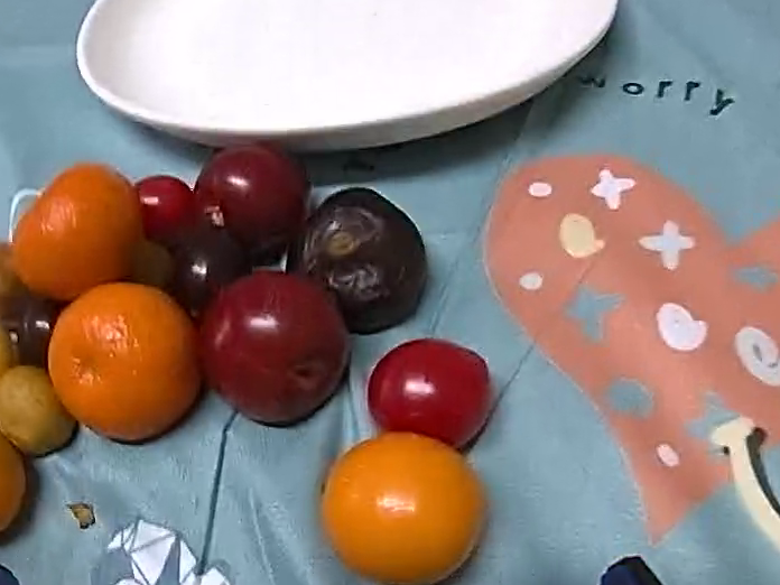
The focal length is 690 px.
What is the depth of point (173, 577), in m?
0.184
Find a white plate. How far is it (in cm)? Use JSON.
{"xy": [388, 10], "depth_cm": 30.2}
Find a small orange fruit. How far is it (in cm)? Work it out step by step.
Location: (400, 501)
Edges: (325, 483), (479, 534)
Size in pixels = sqrt((479 - 325)**2 + (534 - 483)**2) = 162 px
Actual size ~ 3.9 cm
Distance = focal length * actual size / size in pixels = 690 * 3.9 / 162 = 16.6 cm
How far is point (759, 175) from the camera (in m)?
0.210
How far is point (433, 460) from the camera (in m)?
0.157
